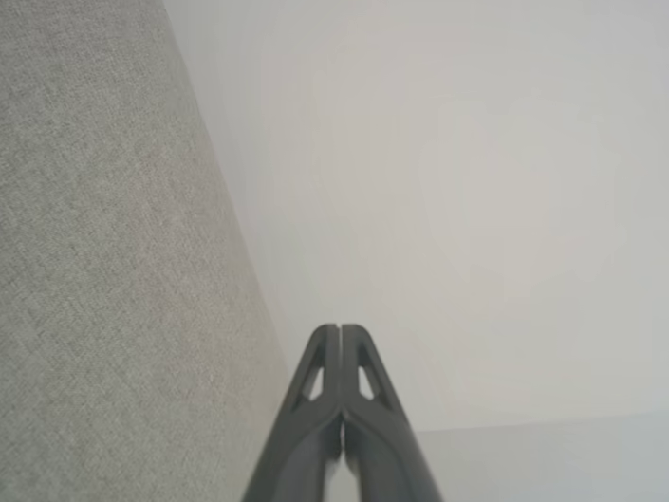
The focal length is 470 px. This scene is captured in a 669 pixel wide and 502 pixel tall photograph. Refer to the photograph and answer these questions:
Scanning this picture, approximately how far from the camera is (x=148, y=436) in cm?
22.4

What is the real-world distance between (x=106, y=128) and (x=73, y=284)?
86 millimetres

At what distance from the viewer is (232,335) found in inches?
13.51

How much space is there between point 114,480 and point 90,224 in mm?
112

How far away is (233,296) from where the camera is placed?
35.9cm

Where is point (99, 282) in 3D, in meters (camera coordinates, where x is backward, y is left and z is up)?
(-0.207, 0.104, -0.014)

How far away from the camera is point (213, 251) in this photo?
0.334m

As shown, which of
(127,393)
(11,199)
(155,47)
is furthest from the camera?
(155,47)

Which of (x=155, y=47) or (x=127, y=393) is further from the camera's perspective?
(x=155, y=47)

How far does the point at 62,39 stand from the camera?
0.694ft

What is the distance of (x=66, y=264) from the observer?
0.191 metres

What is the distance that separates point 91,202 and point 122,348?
0.068m

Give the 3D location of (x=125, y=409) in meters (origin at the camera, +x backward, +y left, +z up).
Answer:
(-0.210, 0.095, -0.072)

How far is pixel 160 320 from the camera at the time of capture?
249 millimetres

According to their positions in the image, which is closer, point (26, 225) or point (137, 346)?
point (26, 225)

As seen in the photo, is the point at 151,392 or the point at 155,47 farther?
the point at 155,47

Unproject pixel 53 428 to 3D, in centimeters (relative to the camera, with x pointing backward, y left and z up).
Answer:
(-17.1, 10.5, -6.6)

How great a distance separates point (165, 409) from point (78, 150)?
134 millimetres

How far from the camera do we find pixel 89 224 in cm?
20.8

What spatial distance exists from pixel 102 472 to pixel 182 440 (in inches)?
2.52

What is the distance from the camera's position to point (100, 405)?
196mm

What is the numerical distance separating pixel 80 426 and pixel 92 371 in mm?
22

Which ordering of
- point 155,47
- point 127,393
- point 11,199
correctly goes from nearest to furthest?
point 11,199 < point 127,393 < point 155,47
